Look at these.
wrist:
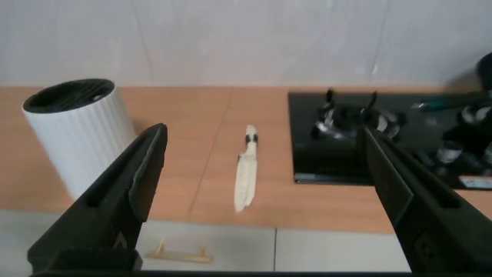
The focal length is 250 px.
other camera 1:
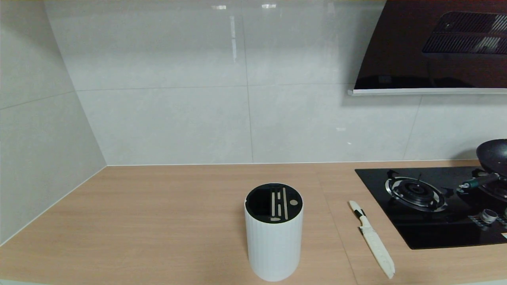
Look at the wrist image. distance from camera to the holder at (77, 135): 40 cm.
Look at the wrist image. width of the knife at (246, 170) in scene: 4 cm.
